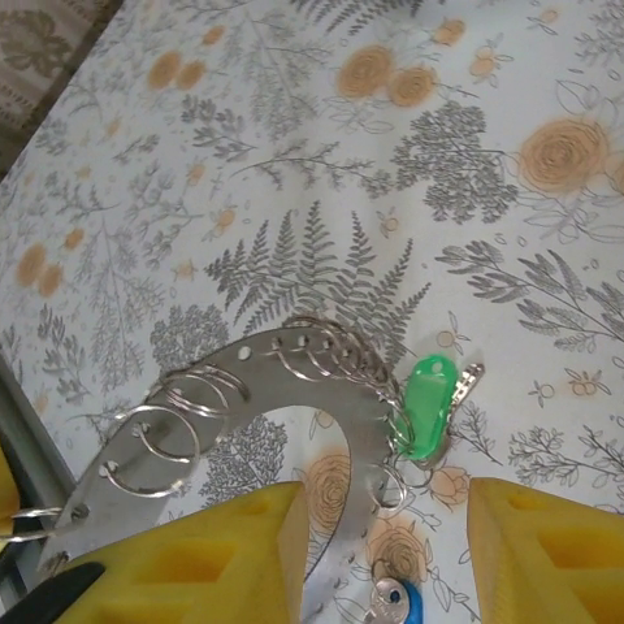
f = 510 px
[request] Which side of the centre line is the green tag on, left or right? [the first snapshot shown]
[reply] Right.
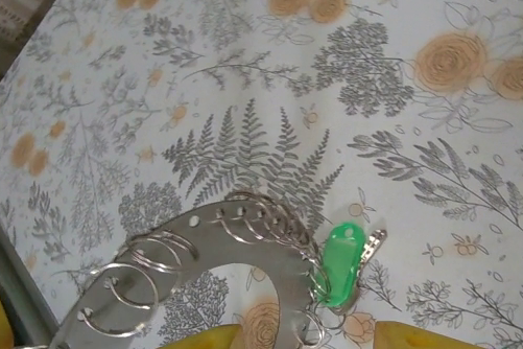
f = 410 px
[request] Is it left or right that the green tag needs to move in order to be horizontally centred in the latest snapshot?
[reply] Left.
